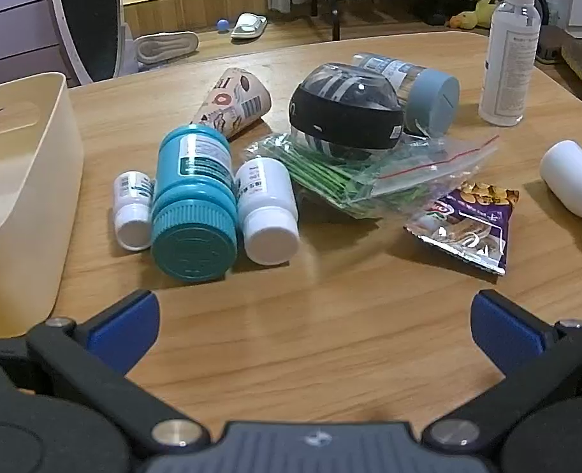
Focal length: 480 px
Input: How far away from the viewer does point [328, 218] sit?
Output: 28.3 cm.
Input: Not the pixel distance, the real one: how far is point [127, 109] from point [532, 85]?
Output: 38.0 cm.
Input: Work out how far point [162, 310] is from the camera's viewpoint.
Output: 24.0 cm.
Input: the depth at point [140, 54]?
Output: 165.2 cm.
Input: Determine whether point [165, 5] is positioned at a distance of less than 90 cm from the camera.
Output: No.
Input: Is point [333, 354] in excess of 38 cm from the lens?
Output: No.
